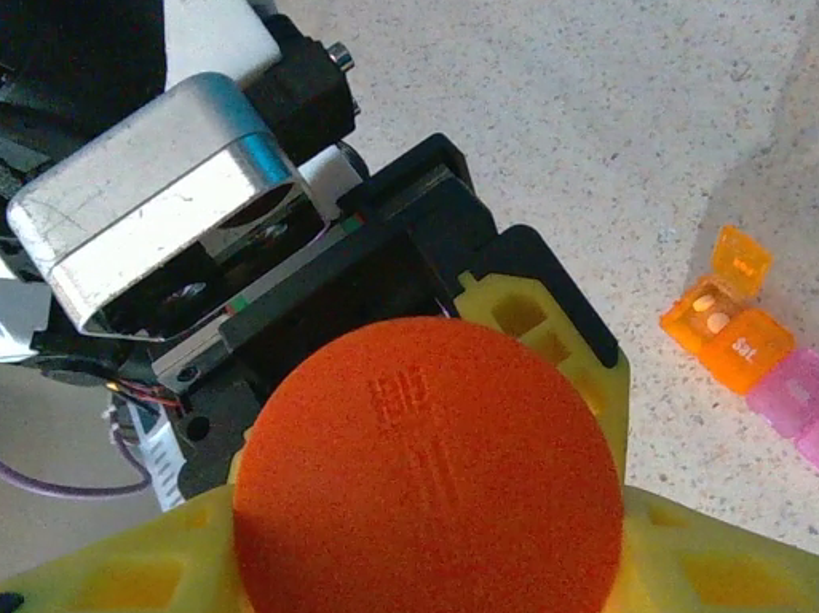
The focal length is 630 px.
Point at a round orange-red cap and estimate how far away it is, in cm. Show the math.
Position in the image: (428, 500)
Opposite edges: (235, 493), (620, 493)
Apparent span = 620 - 235 = 385 px
Real span ~ 4.7 cm
Distance = focal length * real span / apparent span = 630 * 4.7 / 385 = 7.7 cm
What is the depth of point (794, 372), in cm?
29.7
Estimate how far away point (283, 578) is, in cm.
7.3
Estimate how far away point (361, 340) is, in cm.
8.0
